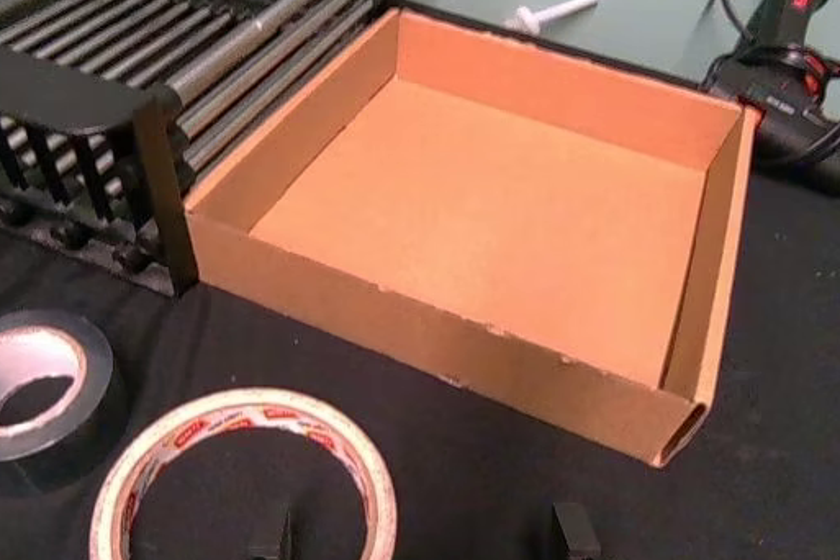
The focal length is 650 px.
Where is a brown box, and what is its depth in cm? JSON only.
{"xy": [505, 213], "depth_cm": 31.2}
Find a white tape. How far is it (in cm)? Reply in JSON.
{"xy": [254, 408], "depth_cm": 22.6}
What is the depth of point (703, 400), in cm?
19.9
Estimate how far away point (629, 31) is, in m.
0.425
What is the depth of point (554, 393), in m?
0.224
